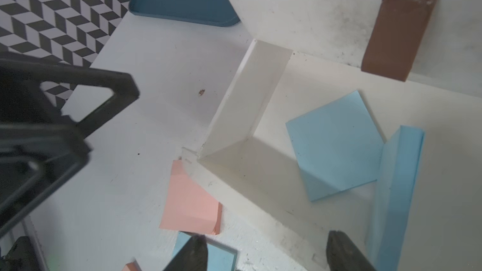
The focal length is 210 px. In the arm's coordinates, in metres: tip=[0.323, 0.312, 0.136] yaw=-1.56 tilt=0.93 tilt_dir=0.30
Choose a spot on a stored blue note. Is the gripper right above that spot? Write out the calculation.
Stored blue note: at (412, 139)
Spot straight below the gripper: (283, 235)
Gap right in the picture ≈ 0.075 m
Gap up in the picture ≈ 0.045 m
Picture right, in the arm's axes = (cos(yaw), sin(yaw)) = (cos(-1.56), sin(-1.56)) = (0.011, -1.000)
Picture up, in the arm's axes = (-sin(yaw), cos(yaw)) = (1.000, 0.011)
Move = gap right * picture right + gap up * picture up = 0.075 * (0.011, -1.000) + 0.045 * (1.000, 0.011) = (0.046, -0.075) m
Goal = tip + move = (0.323, 0.312) + (0.046, -0.075) = (0.369, 0.237) m
Distance to move = sqrt(0.046^2 + (-0.075)^2) = 0.088 m
Lined up (within 0.02 m)? 0.088 >= 0.02, so no
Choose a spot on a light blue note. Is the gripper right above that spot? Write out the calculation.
Light blue note: at (336, 139)
Spot straight below the gripper: (283, 235)
Gap right in the picture ≈ 0.041 m
Gap up in the picture ≈ 0.076 m
Picture right, in the arm's axes = (cos(yaw), sin(yaw)) = (cos(-1.56), sin(-1.56)) = (0.011, -1.000)
Picture up, in the arm's axes = (-sin(yaw), cos(yaw)) = (1.000, 0.011)
Move = gap right * picture right + gap up * picture up = 0.041 * (0.011, -1.000) + 0.076 * (1.000, 0.011) = (0.076, -0.040) m
Goal = tip + move = (0.323, 0.312) + (0.076, -0.040) = (0.399, 0.272) m
Distance to move = sqrt(0.076^2 + (-0.040)^2) = 0.086 m
Lined up (within 0.02 m)? 0.086 >= 0.02, so no
